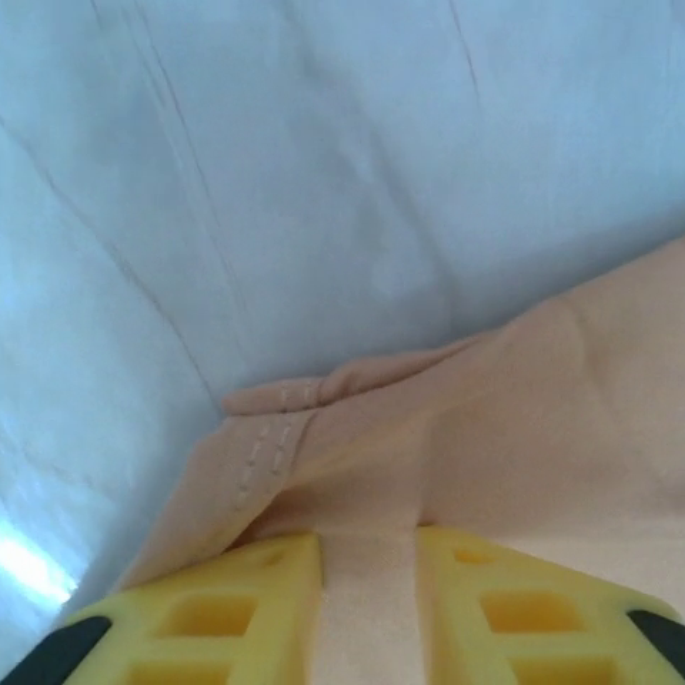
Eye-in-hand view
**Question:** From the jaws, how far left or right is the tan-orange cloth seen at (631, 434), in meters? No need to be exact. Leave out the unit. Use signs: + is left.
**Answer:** -0.04

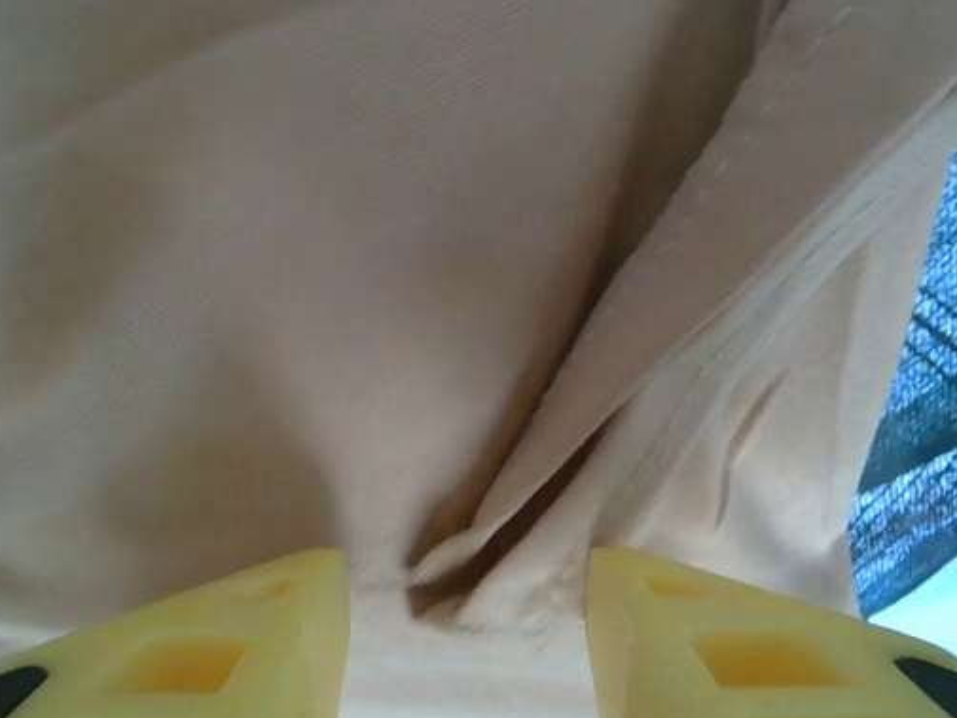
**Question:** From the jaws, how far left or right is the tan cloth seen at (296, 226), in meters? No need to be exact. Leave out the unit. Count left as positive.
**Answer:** +0.02

